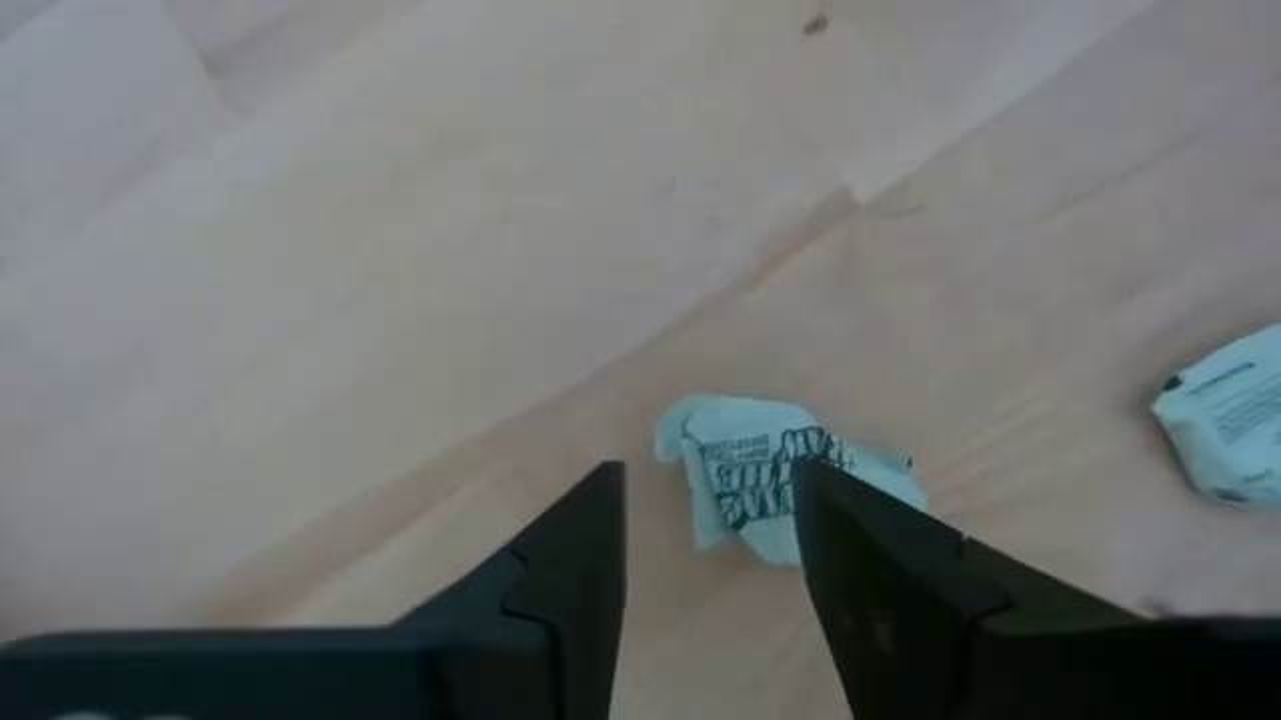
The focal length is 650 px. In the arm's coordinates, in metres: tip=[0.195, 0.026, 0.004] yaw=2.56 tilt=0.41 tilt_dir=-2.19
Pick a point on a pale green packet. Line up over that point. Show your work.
Pale green packet: pixel (741, 439)
Where the gripper would land: (699, 471)
Gap right in the image ≈ 0.008 m
Gap up in the image ≈ 0.006 m
Image right, in the arm's axes = (cos(yaw), sin(yaw)) = (cos(2.56), sin(2.56)) = (-0.836, 0.549)
Image up, in the arm's axes = (-sin(yaw), cos(yaw)) = (-0.549, -0.836)
Move = gap right · image right + gap up · image up = 0.008 · (-0.836, 0.549) + 0.006 · (-0.549, -0.836) = (-0.010, -0.001) m
Goal = tip + move = (0.195, 0.026) + (-0.010, -0.001) = (0.185, 0.025) m
Distance to move = √((-0.010)² + (-0.001)²) = 0.010 m
Lined up before moving (within 0.02 m)? 0.010 < 0.02, so yes
